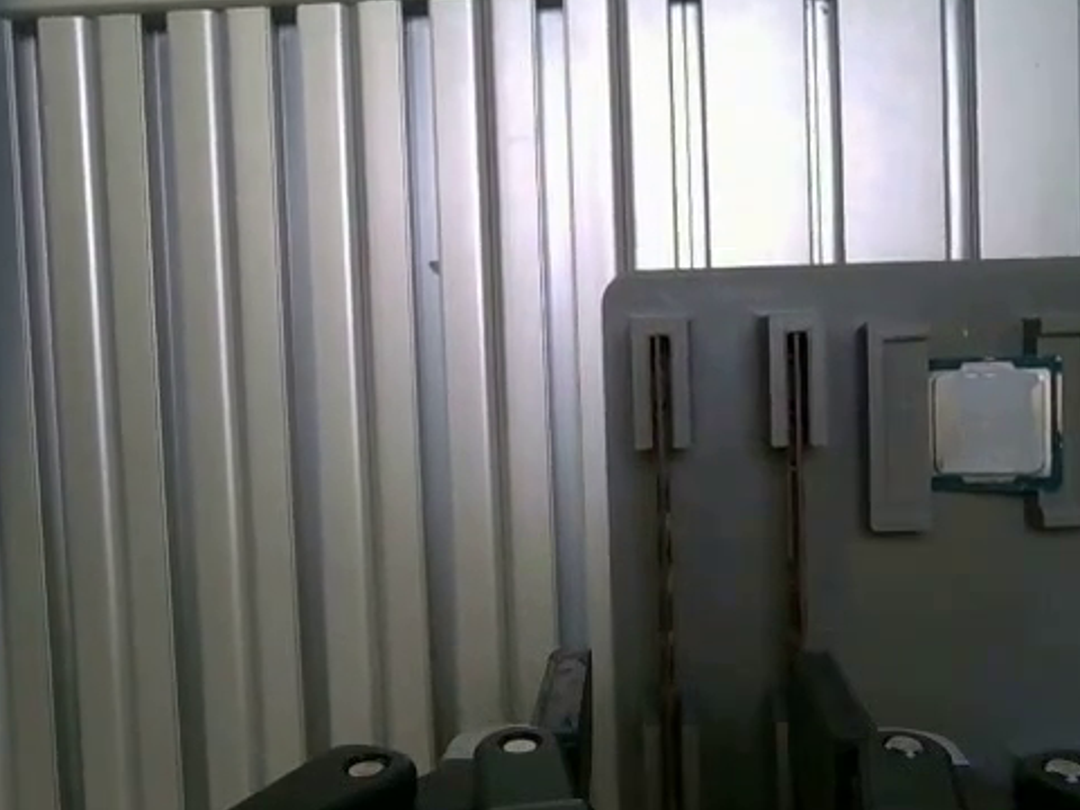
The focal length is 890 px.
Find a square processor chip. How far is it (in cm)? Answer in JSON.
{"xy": [995, 410], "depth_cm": 24.3}
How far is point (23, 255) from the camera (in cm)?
26.8
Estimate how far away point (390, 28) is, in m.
0.261
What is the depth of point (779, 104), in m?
0.257
